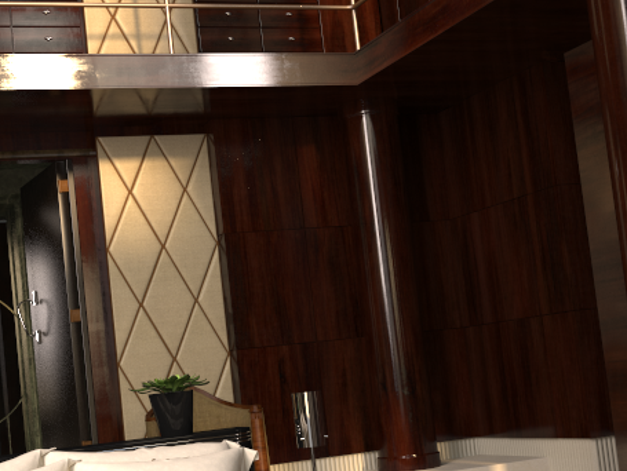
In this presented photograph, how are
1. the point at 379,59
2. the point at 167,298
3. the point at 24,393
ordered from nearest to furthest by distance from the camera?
1. the point at 379,59
2. the point at 167,298
3. the point at 24,393

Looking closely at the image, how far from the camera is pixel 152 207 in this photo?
20.7 feet

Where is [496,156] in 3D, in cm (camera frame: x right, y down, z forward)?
(95, -41, 641)

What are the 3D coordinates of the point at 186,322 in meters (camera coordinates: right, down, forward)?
(-0.66, 0.45, 6.30)

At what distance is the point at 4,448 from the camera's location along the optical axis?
7.71m

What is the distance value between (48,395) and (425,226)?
7.49 ft

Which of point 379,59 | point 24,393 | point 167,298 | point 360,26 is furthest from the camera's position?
point 24,393

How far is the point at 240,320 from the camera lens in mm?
6321

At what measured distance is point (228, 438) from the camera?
3.98 m

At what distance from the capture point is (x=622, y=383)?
506 centimetres

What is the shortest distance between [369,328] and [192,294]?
94 cm

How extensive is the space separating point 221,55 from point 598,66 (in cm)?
199

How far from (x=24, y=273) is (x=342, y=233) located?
229cm

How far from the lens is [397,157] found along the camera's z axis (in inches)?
252

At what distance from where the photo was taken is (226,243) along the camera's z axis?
6355 millimetres

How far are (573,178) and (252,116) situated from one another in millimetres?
1697

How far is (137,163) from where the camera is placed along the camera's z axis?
632 centimetres

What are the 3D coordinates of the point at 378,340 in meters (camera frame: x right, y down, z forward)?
(0.33, 0.54, 6.28)

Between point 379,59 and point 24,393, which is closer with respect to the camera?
point 379,59

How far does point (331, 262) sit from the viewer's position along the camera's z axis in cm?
658

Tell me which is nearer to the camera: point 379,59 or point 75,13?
point 379,59

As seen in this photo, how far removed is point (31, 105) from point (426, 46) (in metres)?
1.85

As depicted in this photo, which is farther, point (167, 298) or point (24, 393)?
point (24, 393)
